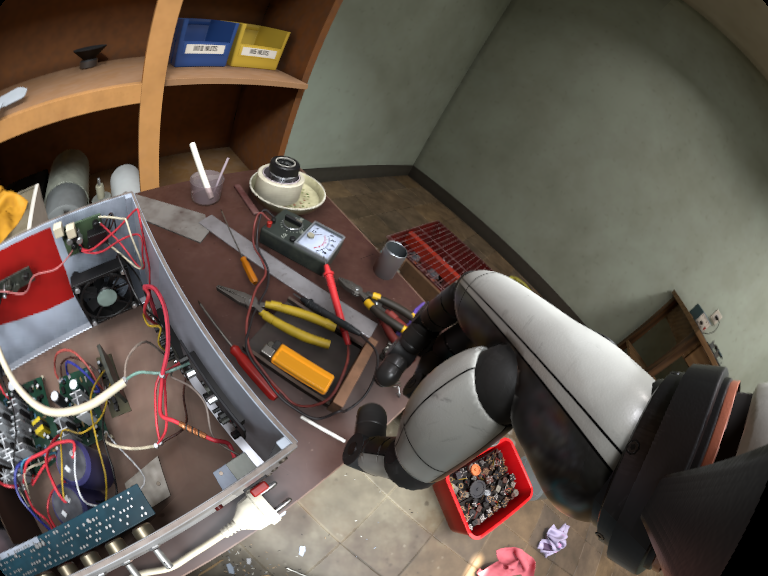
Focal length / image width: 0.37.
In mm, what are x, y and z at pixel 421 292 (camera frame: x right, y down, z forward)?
(137, 16, 1043)

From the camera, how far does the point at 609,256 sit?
145.8cm

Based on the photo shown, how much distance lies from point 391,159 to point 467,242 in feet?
2.588

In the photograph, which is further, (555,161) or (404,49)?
(555,161)

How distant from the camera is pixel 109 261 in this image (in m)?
0.172

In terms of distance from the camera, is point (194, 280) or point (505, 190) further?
point (505, 190)

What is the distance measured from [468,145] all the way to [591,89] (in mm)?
983

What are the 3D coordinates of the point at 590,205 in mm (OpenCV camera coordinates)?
(1311, -524, 1443)

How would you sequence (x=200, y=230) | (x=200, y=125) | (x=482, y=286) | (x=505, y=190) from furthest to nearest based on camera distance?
(x=505, y=190) → (x=200, y=125) → (x=200, y=230) → (x=482, y=286)

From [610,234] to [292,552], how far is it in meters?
2.151

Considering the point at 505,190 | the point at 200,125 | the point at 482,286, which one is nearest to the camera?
the point at 482,286

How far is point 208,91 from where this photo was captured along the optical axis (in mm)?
695

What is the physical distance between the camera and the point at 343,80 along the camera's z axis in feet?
3.566

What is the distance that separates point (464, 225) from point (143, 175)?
6.379 ft

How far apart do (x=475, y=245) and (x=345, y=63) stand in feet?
4.514

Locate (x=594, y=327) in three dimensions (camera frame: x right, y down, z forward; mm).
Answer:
(1504, 282, 1655)

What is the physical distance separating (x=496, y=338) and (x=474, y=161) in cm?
205.2

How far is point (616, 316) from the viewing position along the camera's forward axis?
5.003ft

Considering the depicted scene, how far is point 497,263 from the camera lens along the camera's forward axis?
184.5 centimetres

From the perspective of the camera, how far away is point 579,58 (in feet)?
3.559

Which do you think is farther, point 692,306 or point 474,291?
point 692,306

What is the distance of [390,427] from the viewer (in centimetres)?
79.7

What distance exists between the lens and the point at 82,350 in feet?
0.552
